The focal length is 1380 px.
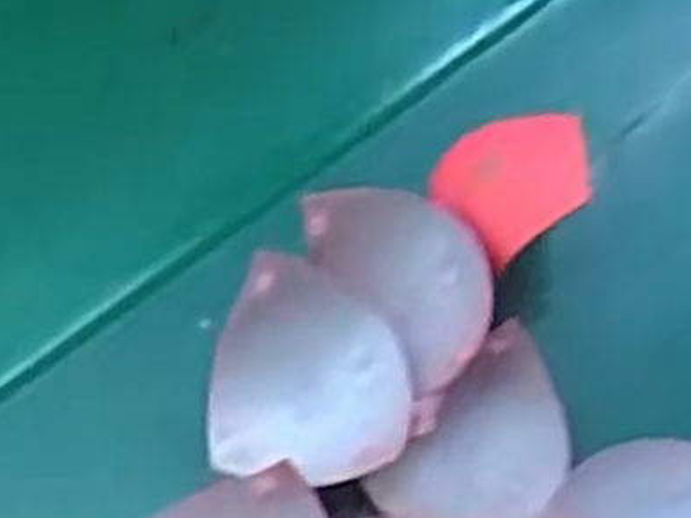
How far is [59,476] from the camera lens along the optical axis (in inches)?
16.20

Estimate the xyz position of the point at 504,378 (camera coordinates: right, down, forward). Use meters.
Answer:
(0.044, 0.033, 0.383)

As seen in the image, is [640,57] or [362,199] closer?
[362,199]

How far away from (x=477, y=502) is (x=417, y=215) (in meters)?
0.082

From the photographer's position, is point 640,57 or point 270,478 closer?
point 270,478

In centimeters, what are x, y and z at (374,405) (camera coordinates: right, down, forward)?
(0.8, 4.0, 37.5)

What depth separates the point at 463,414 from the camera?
1.257ft

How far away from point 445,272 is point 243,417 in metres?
0.069

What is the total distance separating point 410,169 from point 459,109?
2.4cm

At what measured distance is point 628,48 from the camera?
444 millimetres

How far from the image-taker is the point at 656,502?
371mm

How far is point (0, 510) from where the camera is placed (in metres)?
0.408

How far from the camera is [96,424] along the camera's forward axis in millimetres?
410

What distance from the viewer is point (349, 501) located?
1.232ft

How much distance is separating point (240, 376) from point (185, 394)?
4.3cm

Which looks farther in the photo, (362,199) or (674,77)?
(674,77)

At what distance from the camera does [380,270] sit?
385mm

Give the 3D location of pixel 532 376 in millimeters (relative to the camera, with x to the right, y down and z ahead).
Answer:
(52, 33, 383)

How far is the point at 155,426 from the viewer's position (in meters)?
0.415

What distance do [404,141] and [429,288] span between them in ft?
0.213
